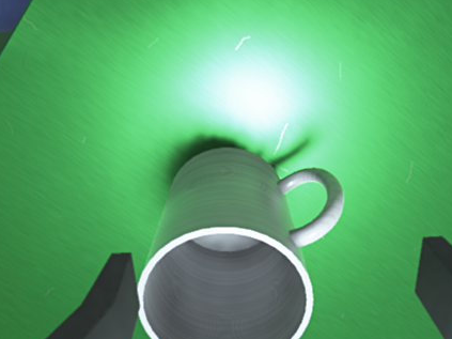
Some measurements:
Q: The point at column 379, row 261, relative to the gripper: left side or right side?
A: right
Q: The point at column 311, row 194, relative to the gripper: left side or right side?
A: right
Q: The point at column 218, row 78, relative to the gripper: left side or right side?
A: left
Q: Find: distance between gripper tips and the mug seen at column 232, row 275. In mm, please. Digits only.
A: 203
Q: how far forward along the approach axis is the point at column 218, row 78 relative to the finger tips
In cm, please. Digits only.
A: 19.6
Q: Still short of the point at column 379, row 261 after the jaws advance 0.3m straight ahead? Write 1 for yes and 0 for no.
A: 0
